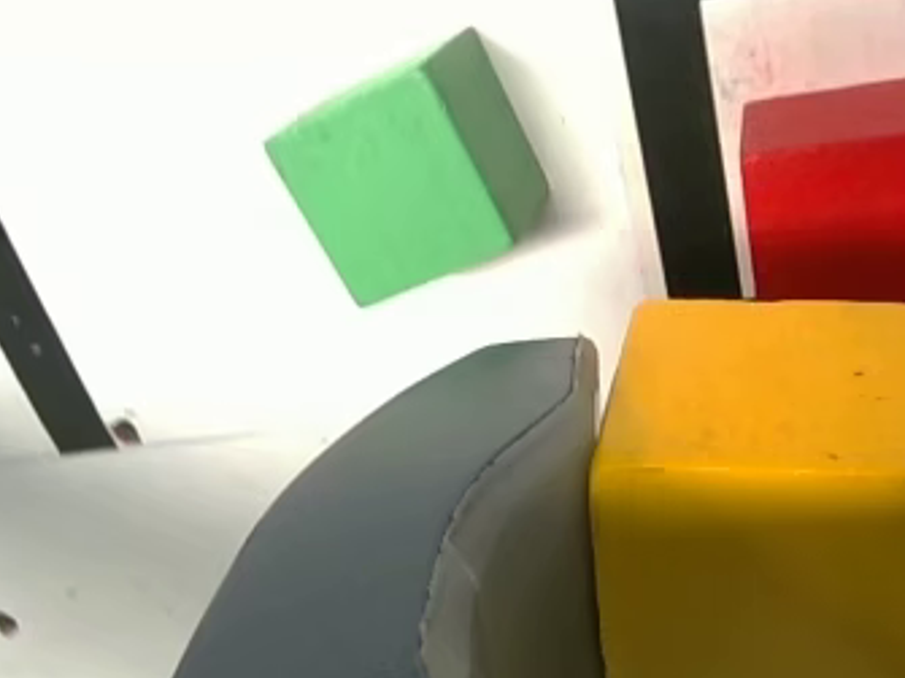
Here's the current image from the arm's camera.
For the yellow cube near (782, 487), the stationary target, which direction must the green cube near (411, 174) be moved horizontally in the image? right
Is the green cube near (411, 174) skinnier than 30mm? (Y/N) N
If the robot picked up the green cube near (411, 174), which horizontal direction would it need to carry it to reach the red cube near (849, 168)? right
If the robot picked up the red cube near (849, 168) and set it down at the yellow cube near (782, 487), would the object move farther from the camera or closer to the camera? closer
If the robot picked up the green cube near (411, 174) and carried it over to the yellow cube near (782, 487), would it move up or down in the image? down
camera-relative depth of the green cube near (411, 174) versus the yellow cube near (782, 487): farther or closer? farther
In image coordinates, must the red cube near (849, 168) move up or down to reach the yellow cube near (782, 487)? down
